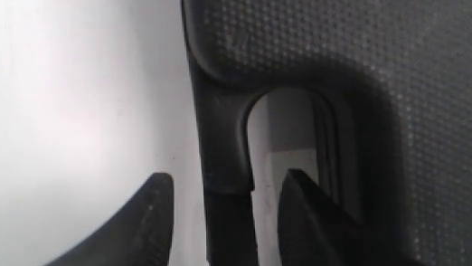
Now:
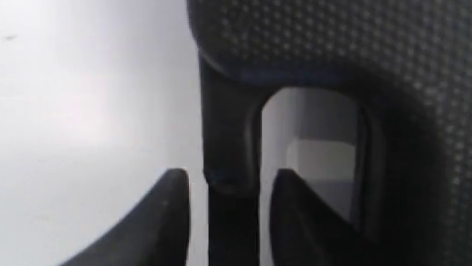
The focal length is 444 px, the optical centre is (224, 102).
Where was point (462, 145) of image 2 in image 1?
moved
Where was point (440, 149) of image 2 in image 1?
moved
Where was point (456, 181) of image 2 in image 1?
moved
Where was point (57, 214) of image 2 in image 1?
out of view
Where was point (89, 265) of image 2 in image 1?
on the gripper
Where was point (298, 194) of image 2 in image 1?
on the gripper
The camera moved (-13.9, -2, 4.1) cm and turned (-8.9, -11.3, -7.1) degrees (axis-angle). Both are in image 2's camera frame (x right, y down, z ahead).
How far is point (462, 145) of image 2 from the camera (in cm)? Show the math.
Same point in image 1: it moved, so can't triangulate
Depth by eye: about 7.8 cm
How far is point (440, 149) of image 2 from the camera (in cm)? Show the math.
Same point in image 1: it moved, so can't triangulate
Depth by eye: about 8.0 cm
